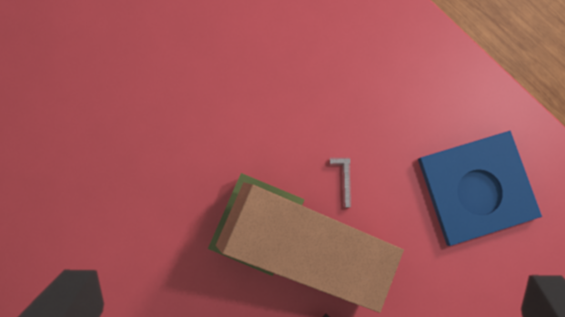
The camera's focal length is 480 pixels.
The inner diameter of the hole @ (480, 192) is 3.5 cm.
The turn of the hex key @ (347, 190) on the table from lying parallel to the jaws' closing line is 88 degrees.
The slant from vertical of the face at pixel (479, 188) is 90 degrees.
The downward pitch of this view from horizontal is 82 degrees.
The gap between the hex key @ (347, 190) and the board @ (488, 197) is 5.4 cm.
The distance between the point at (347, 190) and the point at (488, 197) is 11.0 cm.
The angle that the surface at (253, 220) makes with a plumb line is 71 degrees.
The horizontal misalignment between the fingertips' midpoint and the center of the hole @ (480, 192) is 14.1 cm.
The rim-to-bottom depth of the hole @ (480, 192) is 0.5 cm.
